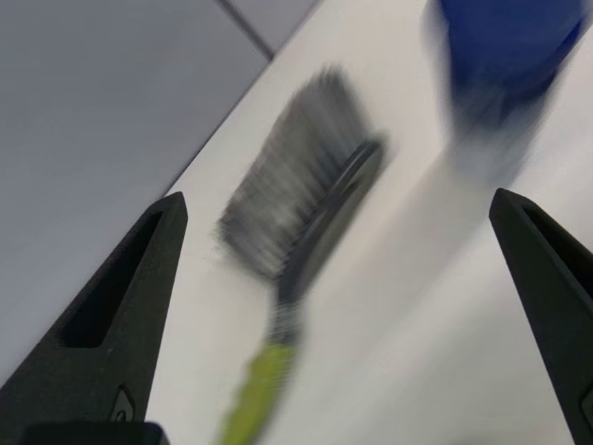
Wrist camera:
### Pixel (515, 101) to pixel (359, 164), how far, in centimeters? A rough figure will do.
14

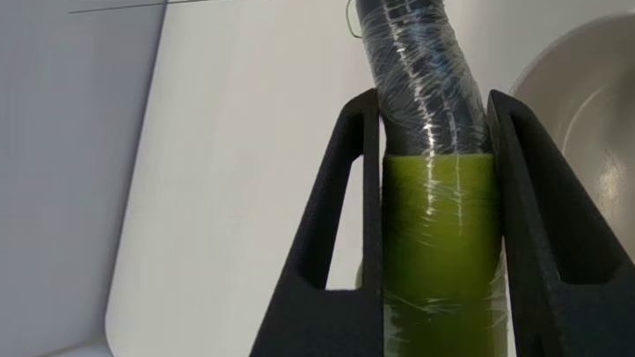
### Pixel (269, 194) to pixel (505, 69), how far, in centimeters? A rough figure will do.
17

